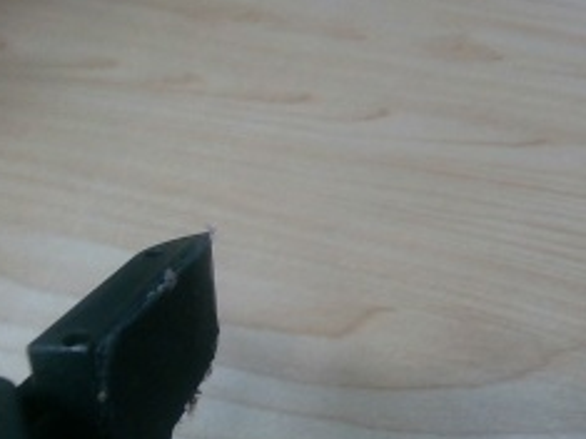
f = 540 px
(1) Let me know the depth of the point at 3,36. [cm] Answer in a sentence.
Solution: The point at 3,36 sits about 26.2 cm away.
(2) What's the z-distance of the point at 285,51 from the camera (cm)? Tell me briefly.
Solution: Around 25.6 cm.
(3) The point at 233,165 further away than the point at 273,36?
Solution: No.
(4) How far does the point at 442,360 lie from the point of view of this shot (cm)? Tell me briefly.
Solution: Around 14.2 cm.
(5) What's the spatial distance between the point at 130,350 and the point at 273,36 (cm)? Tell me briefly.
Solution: Best guess: 22.0 cm.
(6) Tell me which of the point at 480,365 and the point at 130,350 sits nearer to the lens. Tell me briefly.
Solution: Should be the point at 130,350.
